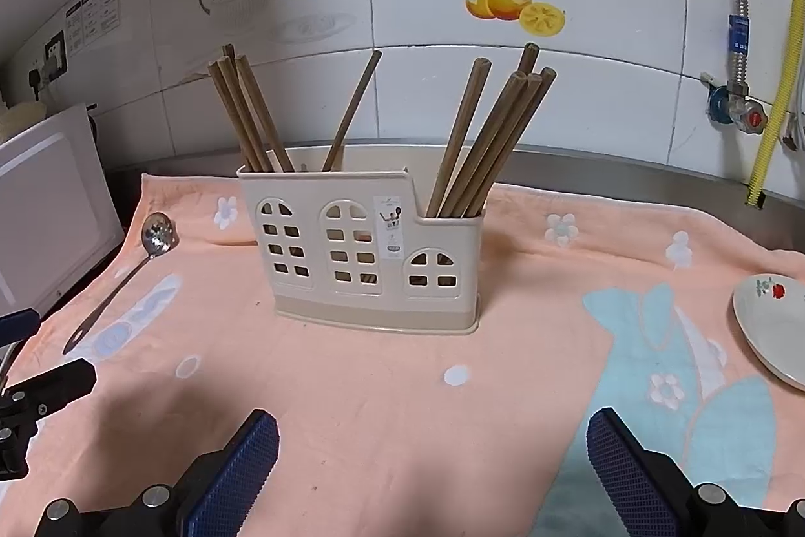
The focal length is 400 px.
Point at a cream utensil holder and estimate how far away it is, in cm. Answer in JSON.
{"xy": [350, 250], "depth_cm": 29.8}
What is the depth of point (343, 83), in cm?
38.9
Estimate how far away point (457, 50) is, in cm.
34.8
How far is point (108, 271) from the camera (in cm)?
44.1
